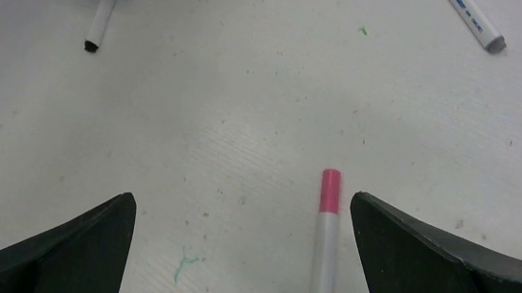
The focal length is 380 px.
Operator: As a shutter curtain closes across the frame starting from the left, which is hidden last, the white pen at (491, 40) or the small pink-red pen cap at (331, 177)?
Robot: The white pen.
Operator: In a horizontally flipped copy of this photo, which side of the white pen at (491, 40) would the small pink-red pen cap at (331, 177) be on: right or left?
Robot: Right.
